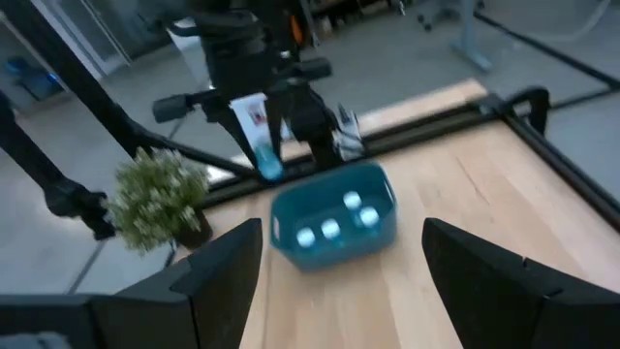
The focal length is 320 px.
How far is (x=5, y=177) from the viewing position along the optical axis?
416.5 centimetres

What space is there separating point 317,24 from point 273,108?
424.6cm

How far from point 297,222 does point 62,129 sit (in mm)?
4789

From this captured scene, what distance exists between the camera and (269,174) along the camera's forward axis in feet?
1.094

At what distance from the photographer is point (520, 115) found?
59.1 cm

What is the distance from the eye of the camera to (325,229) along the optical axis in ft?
1.595

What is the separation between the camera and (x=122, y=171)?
0.547 m

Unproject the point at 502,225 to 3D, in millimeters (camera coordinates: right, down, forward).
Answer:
(280, 72, 456)

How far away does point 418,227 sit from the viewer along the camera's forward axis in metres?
0.505

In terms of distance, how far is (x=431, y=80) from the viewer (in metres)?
2.454

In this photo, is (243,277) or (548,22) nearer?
(243,277)

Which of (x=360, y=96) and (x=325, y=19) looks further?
(x=325, y=19)

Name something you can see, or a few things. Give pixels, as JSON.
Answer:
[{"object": "bottle", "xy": [258, 136]}]

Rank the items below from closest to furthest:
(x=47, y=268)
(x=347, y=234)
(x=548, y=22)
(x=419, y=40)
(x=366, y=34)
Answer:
(x=347, y=234) → (x=47, y=268) → (x=548, y=22) → (x=419, y=40) → (x=366, y=34)

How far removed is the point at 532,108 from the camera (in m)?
0.599

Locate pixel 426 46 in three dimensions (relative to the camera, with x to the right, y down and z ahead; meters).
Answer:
(1.099, -1.239, 2.965)

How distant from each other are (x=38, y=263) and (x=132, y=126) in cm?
258.4

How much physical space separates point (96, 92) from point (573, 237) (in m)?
0.789
